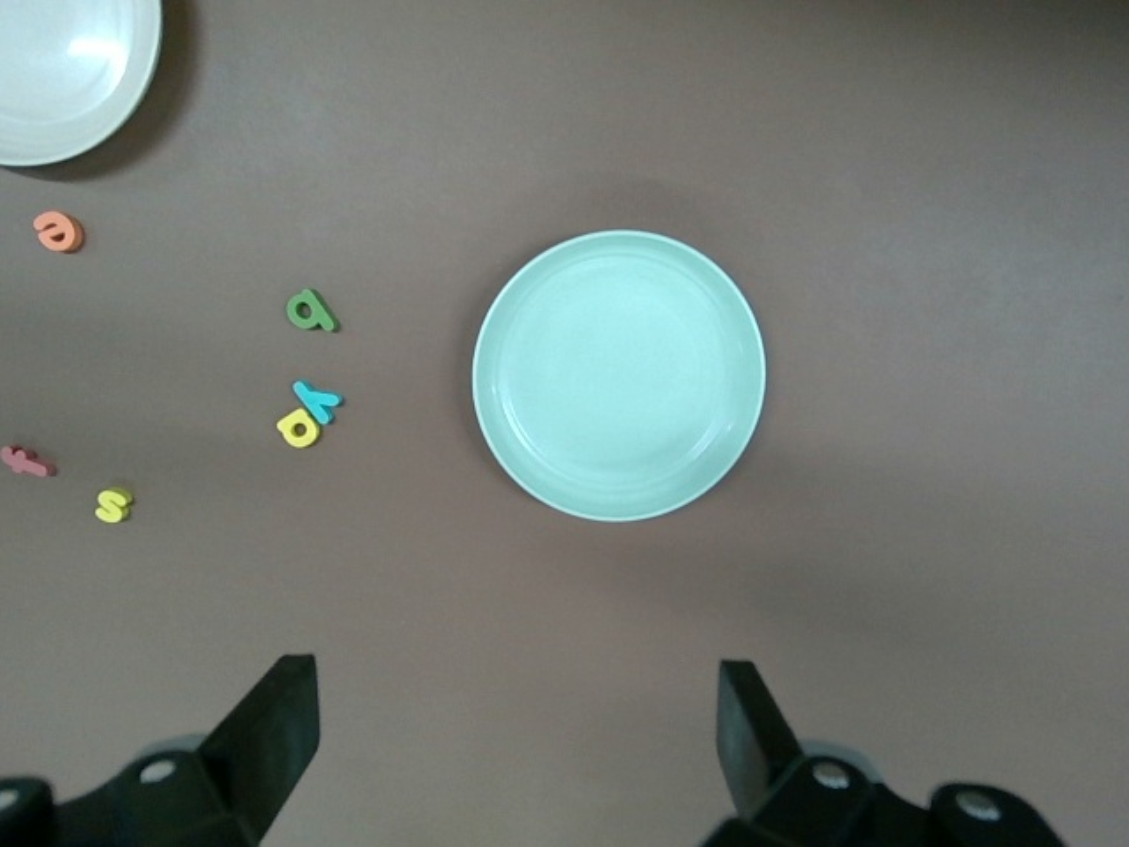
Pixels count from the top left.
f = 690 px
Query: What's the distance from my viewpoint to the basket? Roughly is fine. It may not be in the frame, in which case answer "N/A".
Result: N/A
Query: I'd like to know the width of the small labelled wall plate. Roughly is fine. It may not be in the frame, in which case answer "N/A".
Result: N/A
Query: Locate a green plate with one point. It may not be in the frame, in which case answer "N/A".
Result: (618, 374)
